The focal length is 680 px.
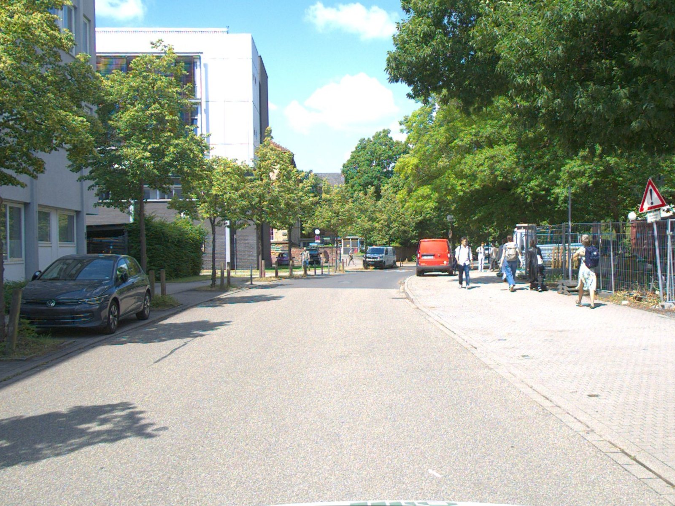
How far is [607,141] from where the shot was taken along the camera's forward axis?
17922 millimetres

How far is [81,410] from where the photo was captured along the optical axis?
679cm

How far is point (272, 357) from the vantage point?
953cm

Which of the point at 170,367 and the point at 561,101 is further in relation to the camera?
the point at 561,101

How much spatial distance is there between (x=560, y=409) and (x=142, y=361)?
232 inches

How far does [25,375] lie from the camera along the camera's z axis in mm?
9256

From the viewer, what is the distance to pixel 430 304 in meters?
18.5

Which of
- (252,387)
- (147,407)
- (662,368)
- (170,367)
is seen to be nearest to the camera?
(147,407)

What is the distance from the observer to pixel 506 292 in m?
20.6

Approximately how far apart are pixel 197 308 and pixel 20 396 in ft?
37.3

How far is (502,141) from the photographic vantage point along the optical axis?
45.4m

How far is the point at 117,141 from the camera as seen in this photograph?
1846 centimetres

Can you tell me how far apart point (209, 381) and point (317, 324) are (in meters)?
6.01

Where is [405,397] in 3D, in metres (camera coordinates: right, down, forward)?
(0.71, 1.44, 7.07)

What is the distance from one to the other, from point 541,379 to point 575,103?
36.6 feet

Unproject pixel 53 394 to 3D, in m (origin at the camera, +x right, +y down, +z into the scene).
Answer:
(-3.12, 1.49, 7.66)

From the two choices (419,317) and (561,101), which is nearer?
(419,317)

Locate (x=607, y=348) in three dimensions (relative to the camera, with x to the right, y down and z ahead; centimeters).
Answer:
(400, 135, 993)

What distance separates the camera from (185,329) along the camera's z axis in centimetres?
1369

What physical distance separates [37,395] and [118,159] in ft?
37.0

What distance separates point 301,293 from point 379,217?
34.5m

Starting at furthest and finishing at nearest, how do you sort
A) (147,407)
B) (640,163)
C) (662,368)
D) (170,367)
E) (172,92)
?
(640,163) → (172,92) → (170,367) → (662,368) → (147,407)

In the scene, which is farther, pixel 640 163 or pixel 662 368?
pixel 640 163
